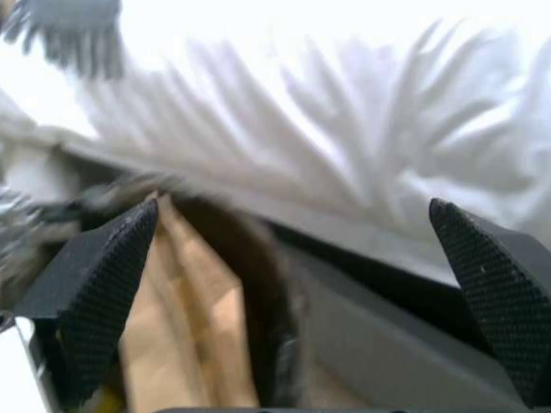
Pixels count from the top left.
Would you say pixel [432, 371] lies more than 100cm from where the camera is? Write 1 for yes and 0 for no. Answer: 0
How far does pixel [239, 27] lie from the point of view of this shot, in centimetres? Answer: ~48.0cm
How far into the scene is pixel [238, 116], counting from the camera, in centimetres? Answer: ~52.5cm
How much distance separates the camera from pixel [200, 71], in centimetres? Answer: ~54.9cm
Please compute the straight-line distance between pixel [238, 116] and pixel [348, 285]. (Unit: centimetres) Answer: ~30.7cm
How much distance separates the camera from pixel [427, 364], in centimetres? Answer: ~51.9cm
